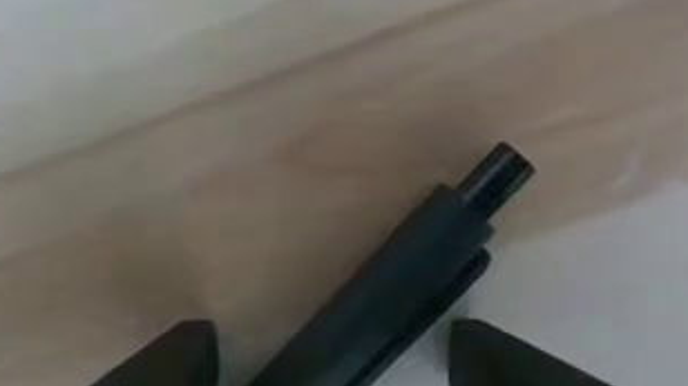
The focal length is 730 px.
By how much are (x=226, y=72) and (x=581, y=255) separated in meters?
0.06

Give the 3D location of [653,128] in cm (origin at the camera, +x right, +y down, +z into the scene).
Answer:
(4.1, -0.9, 10.3)

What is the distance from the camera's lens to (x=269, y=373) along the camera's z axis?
0.10 metres

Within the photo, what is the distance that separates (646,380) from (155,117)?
8.3 centimetres

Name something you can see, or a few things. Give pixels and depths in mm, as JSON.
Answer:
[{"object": "black pen", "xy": [400, 306], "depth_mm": 101}]

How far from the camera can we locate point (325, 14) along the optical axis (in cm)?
9.3

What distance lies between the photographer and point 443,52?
97 mm

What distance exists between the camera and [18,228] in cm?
9.5

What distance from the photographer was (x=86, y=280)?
98mm

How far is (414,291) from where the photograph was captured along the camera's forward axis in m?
0.10

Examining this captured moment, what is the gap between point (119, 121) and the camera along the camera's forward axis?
93mm

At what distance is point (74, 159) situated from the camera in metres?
0.09

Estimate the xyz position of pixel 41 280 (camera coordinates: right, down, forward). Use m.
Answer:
(-0.042, 0.012, 0.097)

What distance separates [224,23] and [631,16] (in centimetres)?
5.2

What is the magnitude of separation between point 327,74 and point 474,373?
0.04 meters
